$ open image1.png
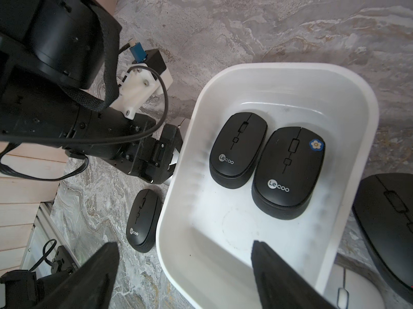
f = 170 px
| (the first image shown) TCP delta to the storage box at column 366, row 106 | 140 mm right, 57 mm up, 74 mm forward |
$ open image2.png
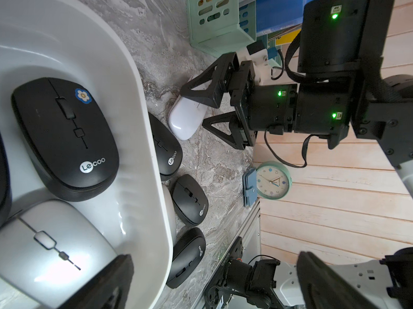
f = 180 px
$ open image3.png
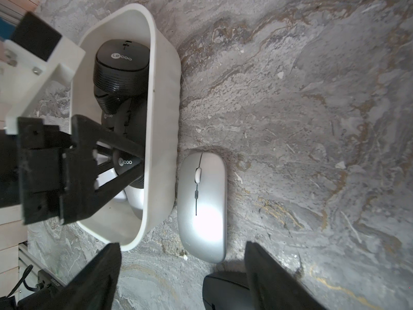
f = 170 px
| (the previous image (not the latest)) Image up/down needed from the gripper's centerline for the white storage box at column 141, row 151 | Up |
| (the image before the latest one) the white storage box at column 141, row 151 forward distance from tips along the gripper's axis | 84 mm |
